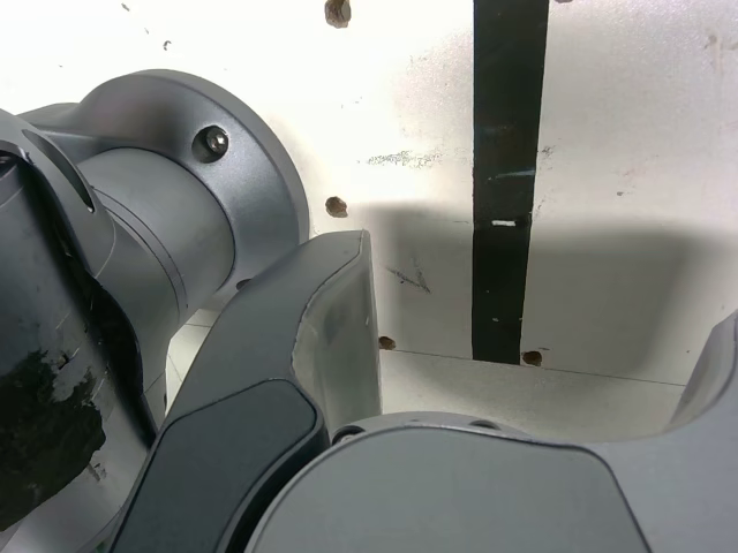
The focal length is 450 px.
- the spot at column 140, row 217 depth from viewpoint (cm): 14
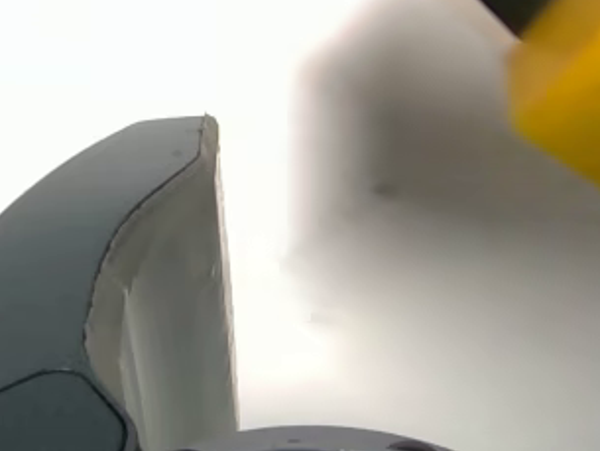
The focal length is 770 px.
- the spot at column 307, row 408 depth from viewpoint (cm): 27
